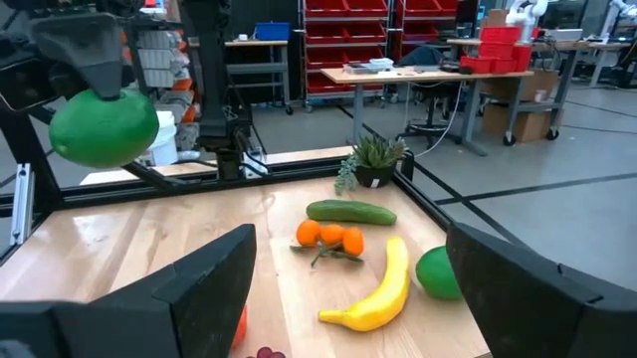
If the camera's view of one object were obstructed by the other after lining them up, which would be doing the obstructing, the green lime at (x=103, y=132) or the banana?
the green lime

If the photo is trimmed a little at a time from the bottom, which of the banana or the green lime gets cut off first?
the banana

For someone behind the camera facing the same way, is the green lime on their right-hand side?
no

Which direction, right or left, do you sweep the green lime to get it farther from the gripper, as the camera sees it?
left

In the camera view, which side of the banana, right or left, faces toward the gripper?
left

